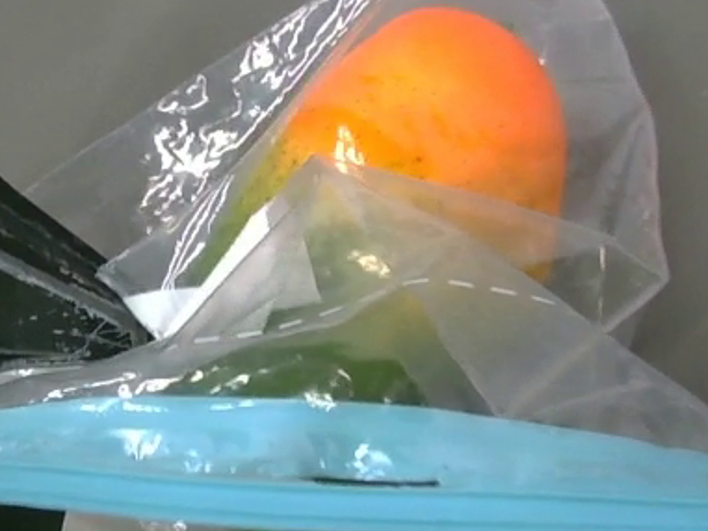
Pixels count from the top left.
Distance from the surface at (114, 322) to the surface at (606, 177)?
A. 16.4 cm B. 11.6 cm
B
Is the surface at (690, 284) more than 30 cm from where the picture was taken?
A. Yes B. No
B
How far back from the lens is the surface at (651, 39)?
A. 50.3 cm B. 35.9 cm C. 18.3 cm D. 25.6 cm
C
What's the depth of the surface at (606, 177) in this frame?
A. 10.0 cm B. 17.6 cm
B
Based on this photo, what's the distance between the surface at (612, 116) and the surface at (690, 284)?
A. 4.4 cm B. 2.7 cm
A
